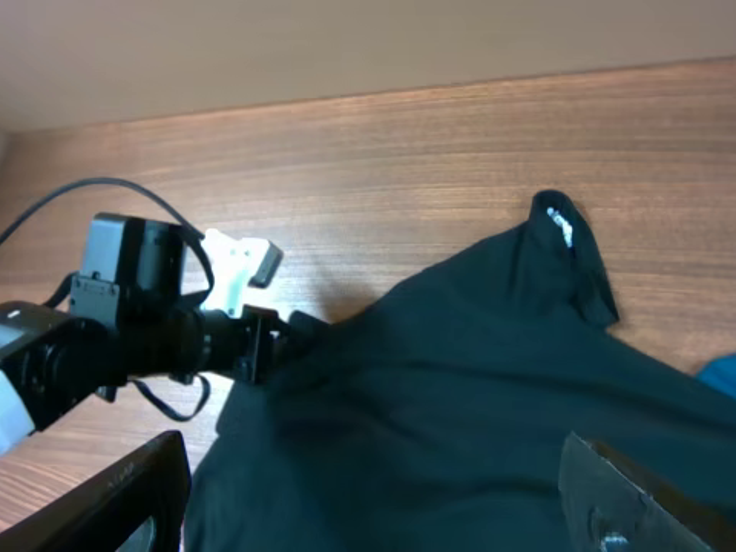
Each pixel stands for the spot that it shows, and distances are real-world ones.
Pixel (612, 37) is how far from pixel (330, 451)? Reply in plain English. Close to 50.0 cm.
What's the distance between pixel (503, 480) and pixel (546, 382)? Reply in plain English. 9.4 cm or so.
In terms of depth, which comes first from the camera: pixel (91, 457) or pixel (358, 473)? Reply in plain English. Pixel (358, 473) is the nearer one.
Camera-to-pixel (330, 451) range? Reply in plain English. About 48.8 cm from the camera.
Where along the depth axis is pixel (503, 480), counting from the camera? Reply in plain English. The depth is 42.8 cm.
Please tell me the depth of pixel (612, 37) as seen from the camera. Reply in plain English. Maybe 48.8 cm.
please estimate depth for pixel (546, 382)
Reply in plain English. Close to 44.3 cm.
